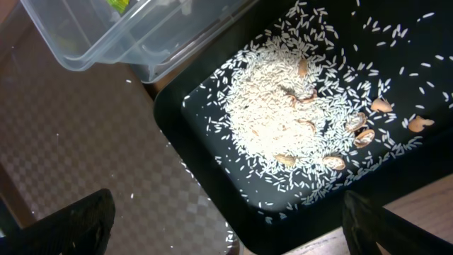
Q: Depth estimate for the black tray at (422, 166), please.
A: approximately 18.2 centimetres
Q: Does the black tray lie on the left-hand or right-hand side of the gripper?
A: right
